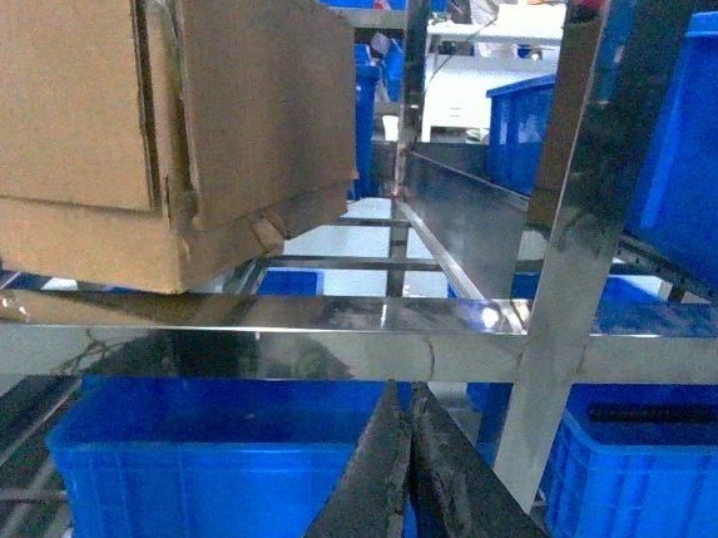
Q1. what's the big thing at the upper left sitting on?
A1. a shiny metal frame

Q2. How distant is the box located at (88, 108) from the point at (41, 94)?
A2. About 3.0 cm.

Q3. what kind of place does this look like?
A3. storage or warehouse-type area

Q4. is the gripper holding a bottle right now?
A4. no

